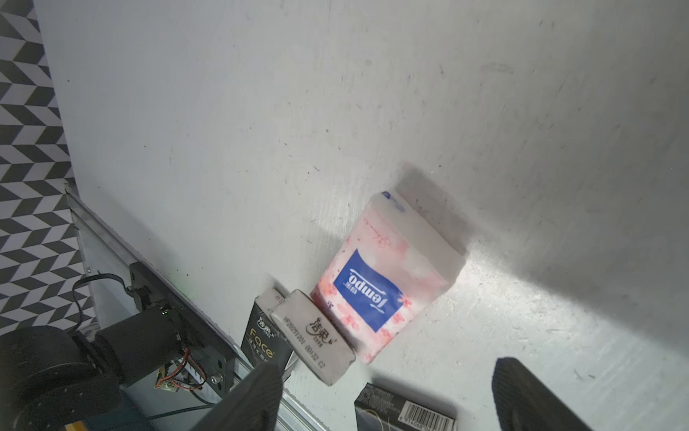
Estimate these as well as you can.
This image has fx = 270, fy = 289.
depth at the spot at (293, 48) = 14.5 centimeters.
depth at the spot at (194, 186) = 23.8 centimeters.
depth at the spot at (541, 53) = 8.8 centimeters.
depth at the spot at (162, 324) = 29.4 centimeters.
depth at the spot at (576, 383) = 10.6 centimeters.
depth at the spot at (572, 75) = 8.5 centimeters.
